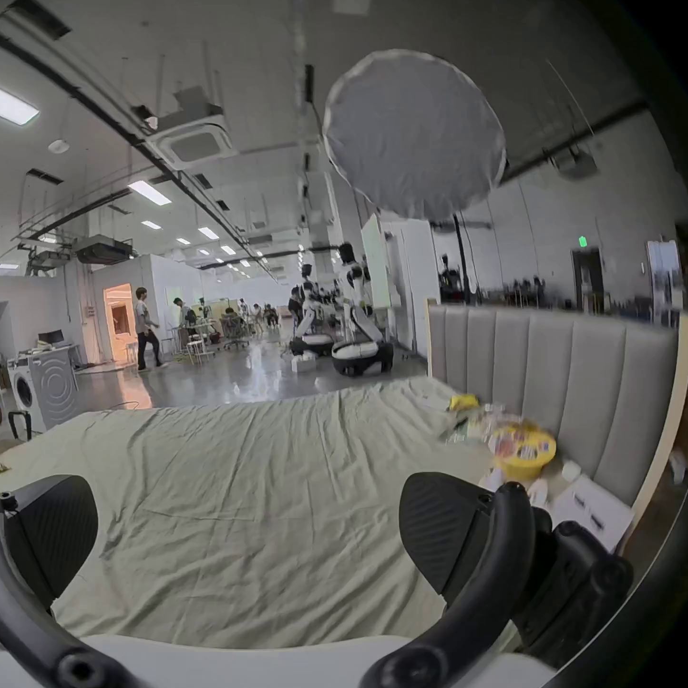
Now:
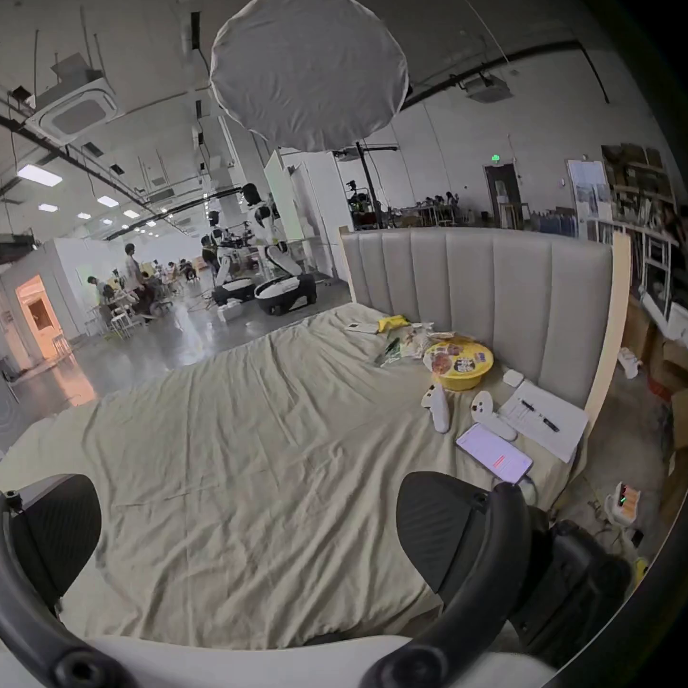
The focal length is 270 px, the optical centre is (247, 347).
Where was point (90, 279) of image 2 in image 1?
[177, 300]
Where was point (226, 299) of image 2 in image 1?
[302, 351]
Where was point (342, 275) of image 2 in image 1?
[422, 349]
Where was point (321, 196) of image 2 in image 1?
[413, 266]
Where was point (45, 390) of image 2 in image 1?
[105, 388]
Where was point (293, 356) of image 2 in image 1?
[359, 417]
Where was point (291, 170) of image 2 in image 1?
[387, 236]
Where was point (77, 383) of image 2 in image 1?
[138, 392]
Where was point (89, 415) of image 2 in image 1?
[143, 421]
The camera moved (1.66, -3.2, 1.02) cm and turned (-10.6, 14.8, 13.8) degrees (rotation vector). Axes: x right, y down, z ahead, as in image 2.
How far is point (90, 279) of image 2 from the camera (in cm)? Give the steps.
Match in image 1: (177, 300)
Lens distortion: too large to triangulate
Depth ≈ 629.5 cm
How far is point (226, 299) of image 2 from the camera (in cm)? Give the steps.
Match in image 1: (302, 351)
Lens distortion: small
Corrected for the turn = (302, 351) rotated by (10.6, -14.8, -13.8) degrees = (226, 296)
Shift in y = 296 - 299 = -3 px, too small to triangulate
Depth ≈ 415.6 cm
